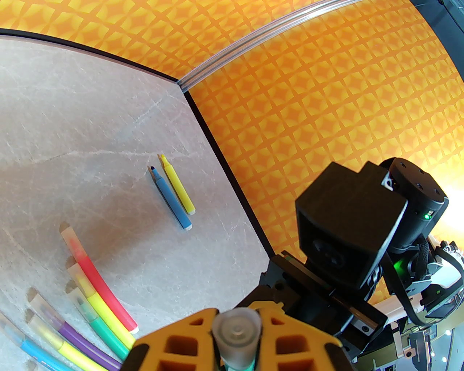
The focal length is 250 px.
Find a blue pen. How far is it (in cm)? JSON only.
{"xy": [178, 210], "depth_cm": 39.5}
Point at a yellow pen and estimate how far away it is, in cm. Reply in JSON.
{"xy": [168, 168], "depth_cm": 42.5}
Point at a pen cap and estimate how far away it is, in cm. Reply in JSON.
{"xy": [42, 308], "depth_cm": 14.3}
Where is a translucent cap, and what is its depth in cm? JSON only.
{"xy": [236, 329], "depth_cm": 6.5}
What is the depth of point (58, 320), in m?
0.15
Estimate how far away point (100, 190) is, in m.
0.28
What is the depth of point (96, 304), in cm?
19.6
